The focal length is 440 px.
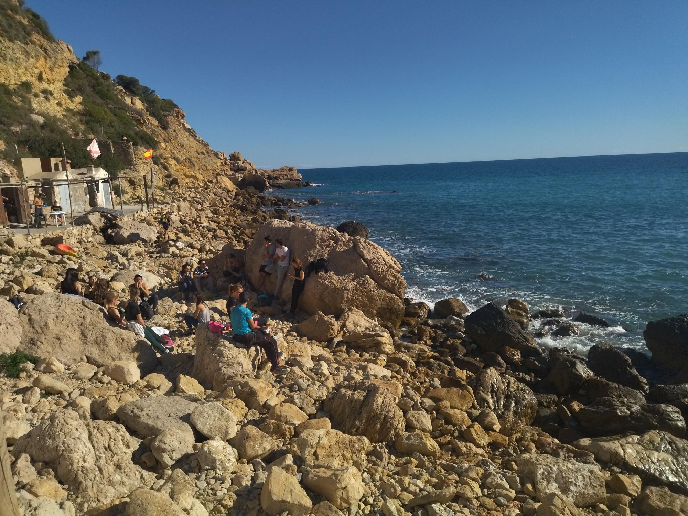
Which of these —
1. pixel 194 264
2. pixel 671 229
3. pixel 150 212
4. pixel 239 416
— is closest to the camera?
pixel 239 416

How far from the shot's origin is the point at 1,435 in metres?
2.45

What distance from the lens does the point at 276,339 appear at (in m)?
8.32

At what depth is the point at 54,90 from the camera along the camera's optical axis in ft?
105

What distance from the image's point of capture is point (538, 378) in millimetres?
9734

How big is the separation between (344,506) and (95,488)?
2332mm

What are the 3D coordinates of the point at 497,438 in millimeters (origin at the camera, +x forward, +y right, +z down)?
(6477, 2290, 2689)

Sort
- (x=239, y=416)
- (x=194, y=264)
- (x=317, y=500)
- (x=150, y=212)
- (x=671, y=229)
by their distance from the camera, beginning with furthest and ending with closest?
(x=671, y=229) → (x=150, y=212) → (x=194, y=264) → (x=239, y=416) → (x=317, y=500)

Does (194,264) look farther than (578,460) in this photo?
Yes

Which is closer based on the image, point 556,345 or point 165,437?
point 165,437

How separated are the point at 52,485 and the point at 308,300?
24.2ft

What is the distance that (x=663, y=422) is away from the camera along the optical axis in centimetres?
720

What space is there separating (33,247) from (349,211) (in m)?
32.4

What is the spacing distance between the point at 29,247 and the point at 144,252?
3.45 m

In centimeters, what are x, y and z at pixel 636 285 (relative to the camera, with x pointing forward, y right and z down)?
(1603, 1079, 102)

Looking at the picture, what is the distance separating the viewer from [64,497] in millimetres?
3881

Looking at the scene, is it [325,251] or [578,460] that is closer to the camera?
[578,460]

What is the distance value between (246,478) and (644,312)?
13.8 m

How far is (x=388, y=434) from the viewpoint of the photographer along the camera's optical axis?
5.78 m

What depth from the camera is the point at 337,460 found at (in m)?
4.99

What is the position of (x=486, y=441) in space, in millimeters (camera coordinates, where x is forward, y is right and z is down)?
(6344, 2078, 2669)

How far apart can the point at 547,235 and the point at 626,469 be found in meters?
23.0

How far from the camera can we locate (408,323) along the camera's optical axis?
1238cm
